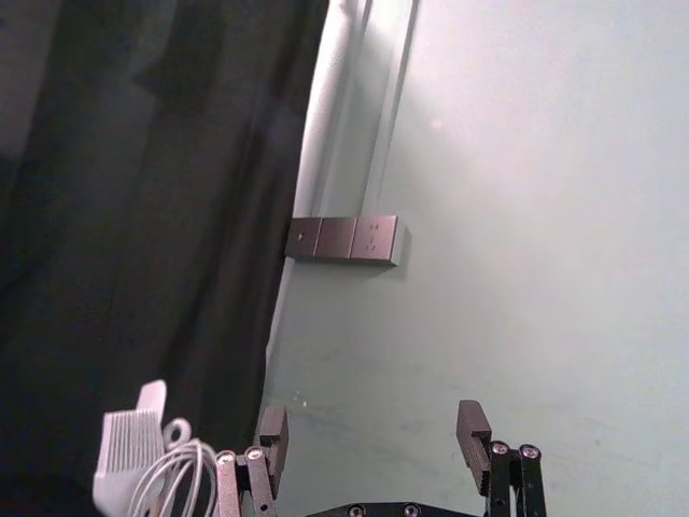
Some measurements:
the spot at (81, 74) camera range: 68.5 centimetres
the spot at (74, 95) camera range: 68.0 centimetres
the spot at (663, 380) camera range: 54.0 centimetres
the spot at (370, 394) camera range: 75.6 centimetres
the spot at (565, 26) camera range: 73.7 centimetres
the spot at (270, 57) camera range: 93.8 centimetres
